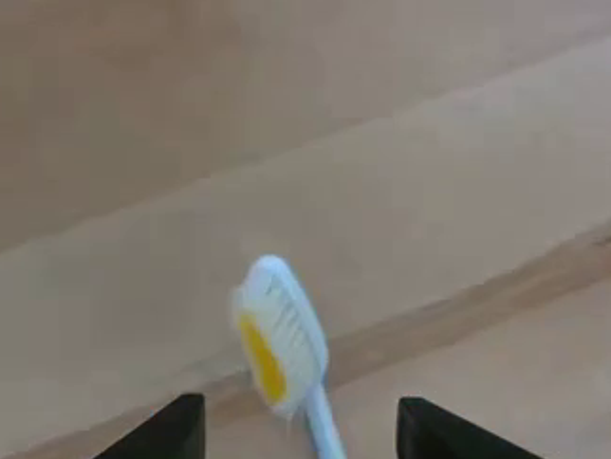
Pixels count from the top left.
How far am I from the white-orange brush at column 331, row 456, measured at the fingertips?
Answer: 4.6 cm.
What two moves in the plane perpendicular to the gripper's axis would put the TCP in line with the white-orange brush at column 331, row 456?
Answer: Right 1.1 cm / down 2.9 cm.
